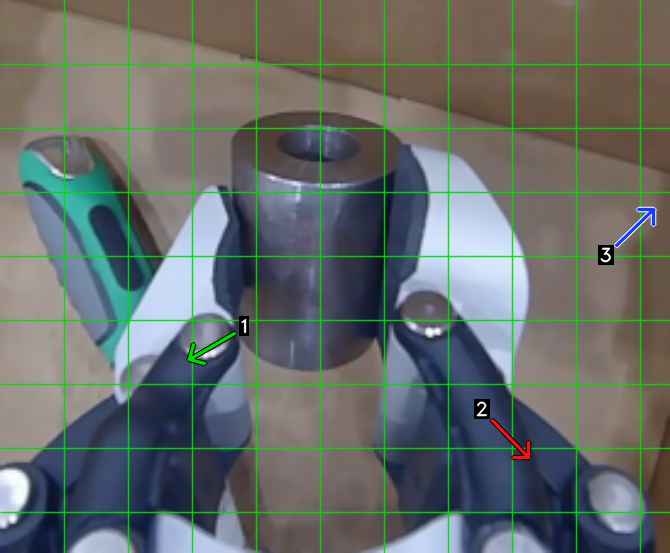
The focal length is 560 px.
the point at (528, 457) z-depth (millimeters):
79
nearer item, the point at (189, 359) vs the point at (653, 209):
point at (189, 359)
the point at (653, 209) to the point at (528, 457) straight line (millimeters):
162
